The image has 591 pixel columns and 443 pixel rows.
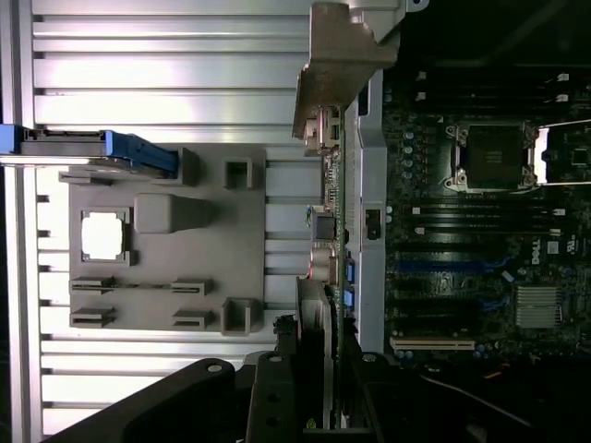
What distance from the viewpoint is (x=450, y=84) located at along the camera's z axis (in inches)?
14.76

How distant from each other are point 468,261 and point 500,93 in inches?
7.04

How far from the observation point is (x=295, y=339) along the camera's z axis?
129 millimetres

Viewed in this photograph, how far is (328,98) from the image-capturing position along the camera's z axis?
135 mm

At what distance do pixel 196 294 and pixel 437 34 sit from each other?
1.138 feet

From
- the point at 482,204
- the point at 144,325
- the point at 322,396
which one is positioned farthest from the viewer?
the point at 144,325

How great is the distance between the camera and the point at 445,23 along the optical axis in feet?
0.931

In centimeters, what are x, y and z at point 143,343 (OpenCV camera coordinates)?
(-17.4, 13.6, 41.6)

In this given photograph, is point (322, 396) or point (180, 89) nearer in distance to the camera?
point (322, 396)

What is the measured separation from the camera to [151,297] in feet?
1.329

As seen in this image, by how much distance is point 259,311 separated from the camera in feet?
1.326

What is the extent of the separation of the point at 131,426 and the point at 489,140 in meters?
0.408

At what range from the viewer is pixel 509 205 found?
381 millimetres

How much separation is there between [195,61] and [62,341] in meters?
0.356

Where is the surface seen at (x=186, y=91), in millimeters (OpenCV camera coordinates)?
(-119, -149, 402)

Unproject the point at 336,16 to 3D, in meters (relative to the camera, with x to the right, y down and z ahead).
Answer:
(0.012, -0.062, 0.107)

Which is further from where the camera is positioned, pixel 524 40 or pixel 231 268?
pixel 231 268

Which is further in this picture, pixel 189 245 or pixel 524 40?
pixel 189 245

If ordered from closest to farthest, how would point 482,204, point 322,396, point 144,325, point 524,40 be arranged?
point 322,396, point 524,40, point 482,204, point 144,325

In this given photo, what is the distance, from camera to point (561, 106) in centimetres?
37.5

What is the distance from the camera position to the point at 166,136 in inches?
15.94

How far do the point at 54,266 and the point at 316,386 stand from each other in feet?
1.330

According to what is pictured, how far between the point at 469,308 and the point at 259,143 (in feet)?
0.953
